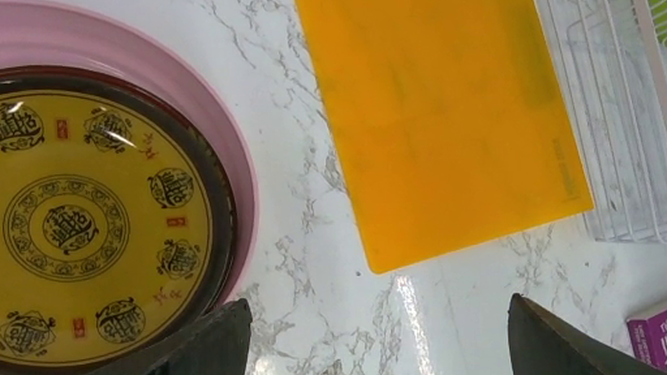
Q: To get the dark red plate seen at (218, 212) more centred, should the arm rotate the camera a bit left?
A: yes
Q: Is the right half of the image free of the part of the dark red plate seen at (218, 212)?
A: yes
